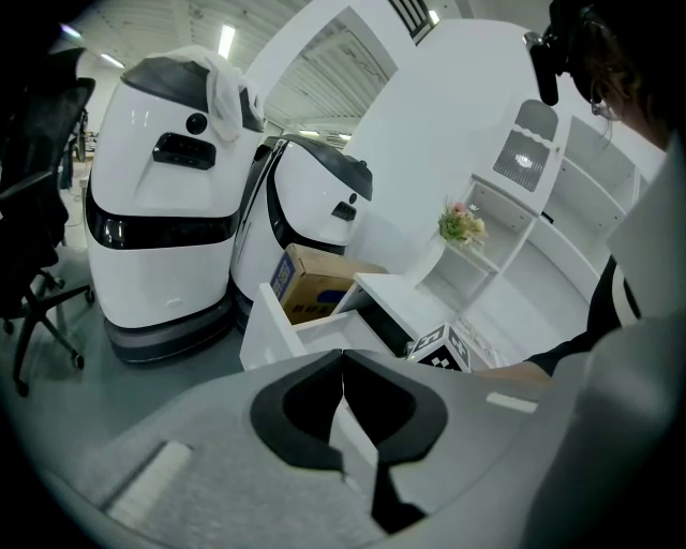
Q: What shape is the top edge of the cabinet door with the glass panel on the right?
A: Curved, like an arch
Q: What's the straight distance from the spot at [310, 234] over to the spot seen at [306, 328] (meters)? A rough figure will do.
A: 0.48 metres
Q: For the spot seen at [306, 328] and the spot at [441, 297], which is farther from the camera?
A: the spot at [441, 297]
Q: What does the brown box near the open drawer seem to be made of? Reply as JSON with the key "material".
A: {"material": "cardboard"}
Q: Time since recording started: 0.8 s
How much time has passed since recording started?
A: 0.8 s
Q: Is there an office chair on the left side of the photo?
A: Yes, there is a black office chair on the left.
